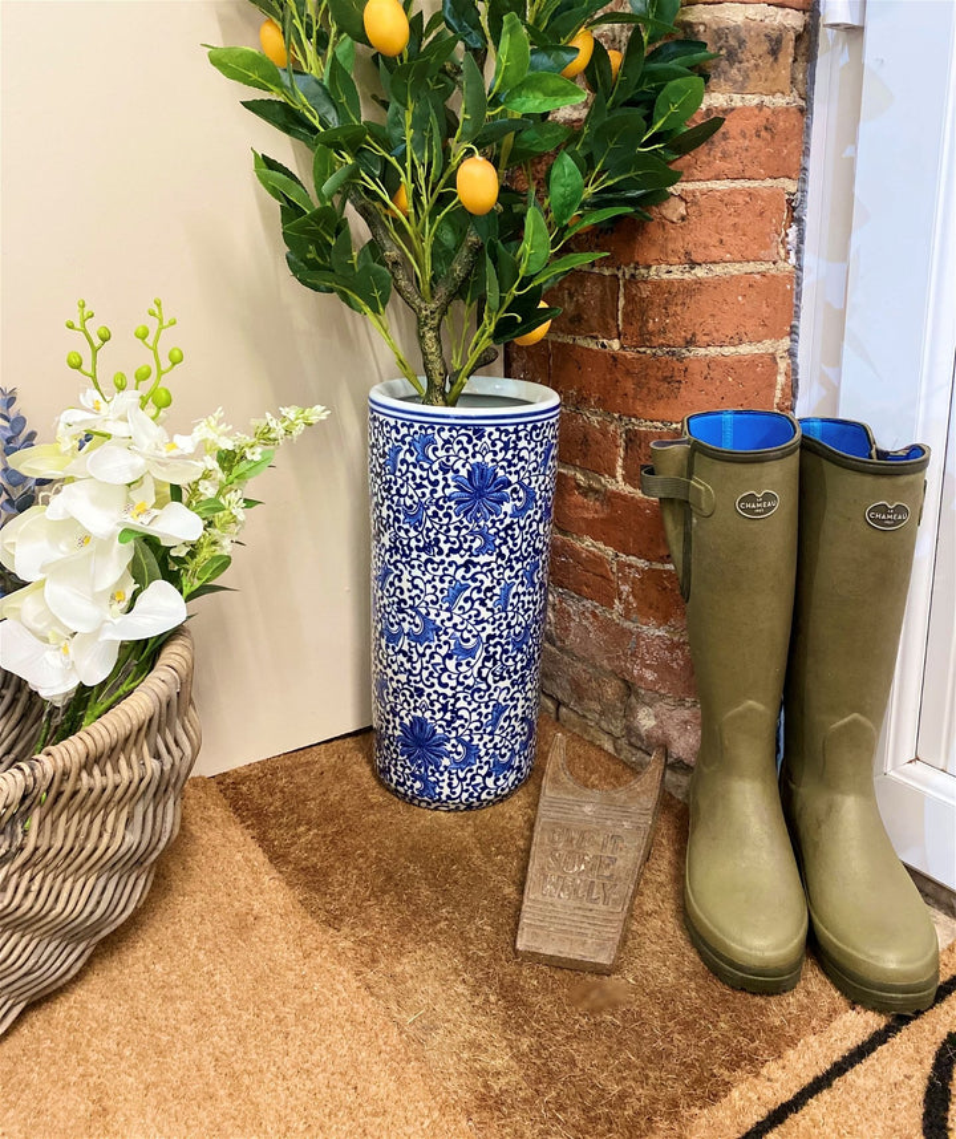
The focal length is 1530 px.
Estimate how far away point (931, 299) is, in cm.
108.8
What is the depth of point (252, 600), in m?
1.30
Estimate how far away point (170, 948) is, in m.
1.12
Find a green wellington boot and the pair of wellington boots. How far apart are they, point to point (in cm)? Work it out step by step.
Green wellington boot: pixel (853, 710), depth ≈ 110.8 cm
Pair of wellington boots: pixel (833, 667), depth ≈ 110.6 cm
Difference across the image ≈ 3.5 cm
Depth difference = 110.8 - 110.6 = 0.2 cm
Total distance = sqrt(difference across the image^2 + depth difference^2) = sqrt(3.5^2 + 0.2^2) = 3.5 cm
